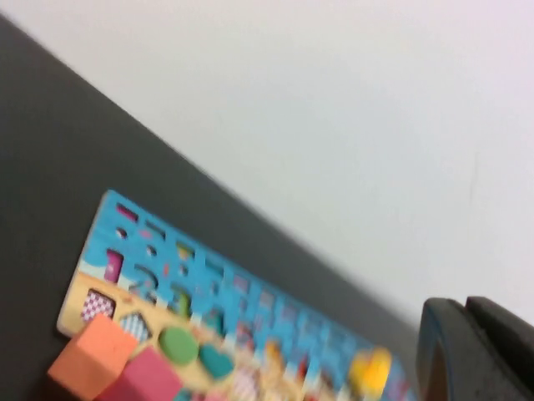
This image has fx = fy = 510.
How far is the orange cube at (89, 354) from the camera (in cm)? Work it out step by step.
True size: about 3.9 cm
Endpoints: (71, 341), (117, 376)
Size in the image = sqrt((117 - 71)^2 + (376 - 341)^2) = 58 px
Depth = focal length * true size / size in the image = 510 * 3.9 / 58 = 34.3 cm
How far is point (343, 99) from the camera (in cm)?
67.0
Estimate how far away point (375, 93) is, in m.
0.669
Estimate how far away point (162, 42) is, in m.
0.611
